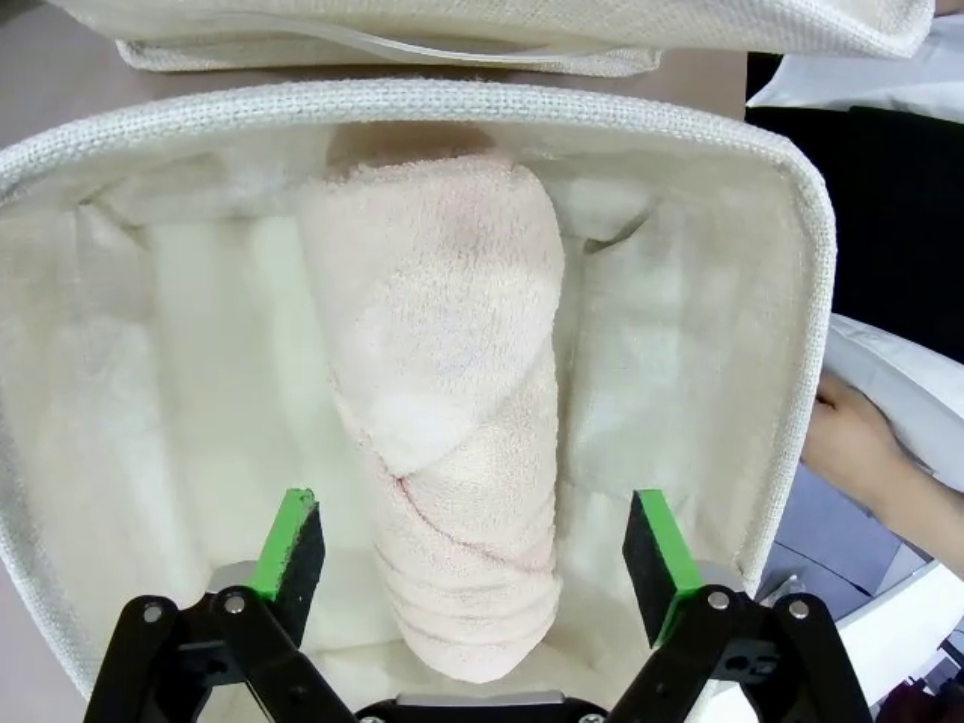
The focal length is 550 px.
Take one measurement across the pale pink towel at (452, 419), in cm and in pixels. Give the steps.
Real size ≈ 6.4 cm
Edge pixels: (358, 439), (557, 397)
Size in the image = sqrt((557 - 358)^2 + (439 - 397)^2) = 203 px
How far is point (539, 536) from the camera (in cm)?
19.8
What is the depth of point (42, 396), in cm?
11.9
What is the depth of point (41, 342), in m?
0.120
